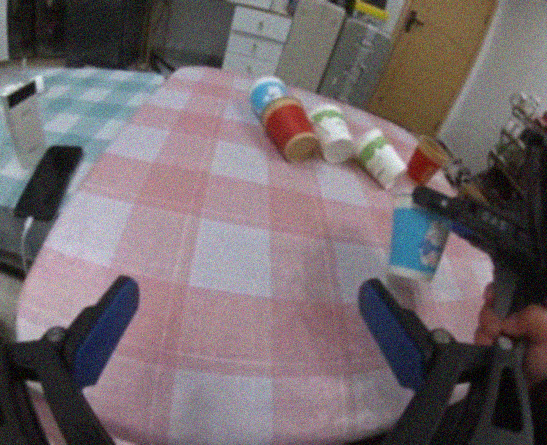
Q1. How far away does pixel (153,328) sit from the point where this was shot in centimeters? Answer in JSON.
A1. {"answer_cm": 17.8}

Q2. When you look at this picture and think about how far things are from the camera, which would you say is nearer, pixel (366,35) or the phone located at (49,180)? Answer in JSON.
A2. {"answer": "phone located at (49,180)"}

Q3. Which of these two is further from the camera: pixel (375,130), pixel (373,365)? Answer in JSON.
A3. {"answer": "pixel (375,130)"}

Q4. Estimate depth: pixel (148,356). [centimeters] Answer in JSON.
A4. {"answer_cm": 16.3}

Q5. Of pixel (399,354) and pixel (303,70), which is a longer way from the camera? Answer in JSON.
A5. {"answer": "pixel (303,70)"}

